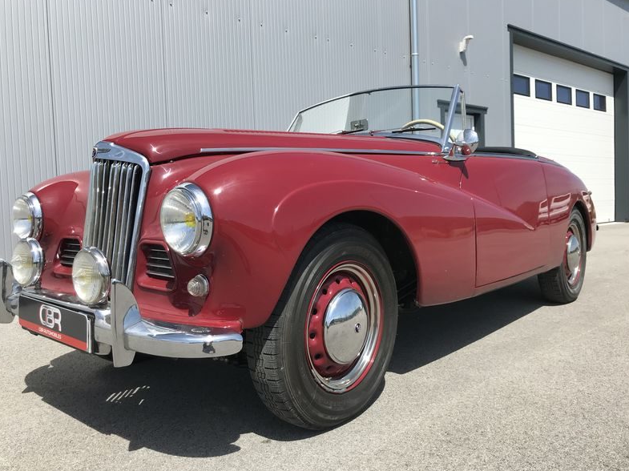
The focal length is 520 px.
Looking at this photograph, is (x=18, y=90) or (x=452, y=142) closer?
(x=452, y=142)

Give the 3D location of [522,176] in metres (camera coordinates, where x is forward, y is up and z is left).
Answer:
(3.63, 0.41, -1.46)

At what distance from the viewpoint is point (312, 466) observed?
1867mm

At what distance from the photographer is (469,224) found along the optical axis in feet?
9.27

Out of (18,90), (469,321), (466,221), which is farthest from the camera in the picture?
(18,90)

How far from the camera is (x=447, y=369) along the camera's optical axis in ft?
9.32

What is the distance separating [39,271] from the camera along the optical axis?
2.53 m

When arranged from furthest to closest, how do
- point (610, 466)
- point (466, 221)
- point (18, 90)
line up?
point (18, 90), point (466, 221), point (610, 466)

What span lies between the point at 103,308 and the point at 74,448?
1.94 feet

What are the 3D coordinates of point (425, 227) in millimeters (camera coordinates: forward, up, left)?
(2512, 37, -538)

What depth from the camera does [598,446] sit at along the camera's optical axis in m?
1.96

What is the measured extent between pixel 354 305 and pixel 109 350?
99 cm

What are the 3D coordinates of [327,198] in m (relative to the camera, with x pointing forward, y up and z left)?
(2.05, 0.15, -0.05)

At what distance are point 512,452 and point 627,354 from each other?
1.57 meters

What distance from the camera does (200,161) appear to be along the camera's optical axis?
216 centimetres

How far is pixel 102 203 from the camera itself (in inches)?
88.3

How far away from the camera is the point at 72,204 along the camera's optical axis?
2.68m

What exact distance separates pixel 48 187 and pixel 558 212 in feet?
11.4

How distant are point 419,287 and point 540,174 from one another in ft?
6.22

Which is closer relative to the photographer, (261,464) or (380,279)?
(261,464)

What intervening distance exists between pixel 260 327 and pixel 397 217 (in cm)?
83

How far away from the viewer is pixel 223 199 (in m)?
1.80
